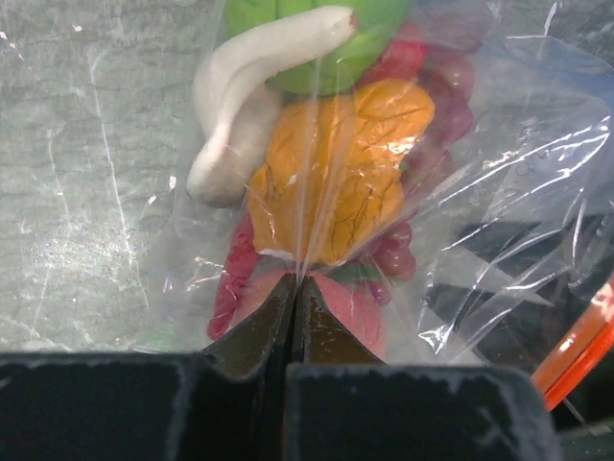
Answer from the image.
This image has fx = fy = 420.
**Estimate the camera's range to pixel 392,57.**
Roughly 16.4 centimeters.

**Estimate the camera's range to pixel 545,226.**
Roughly 19.9 centimeters.

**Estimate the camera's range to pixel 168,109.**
Roughly 18.6 centimeters.

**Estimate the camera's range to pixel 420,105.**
Roughly 16.2 centimeters.

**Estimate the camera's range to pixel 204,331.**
Roughly 23.1 centimeters.

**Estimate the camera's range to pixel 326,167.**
Roughly 15.8 centimeters.

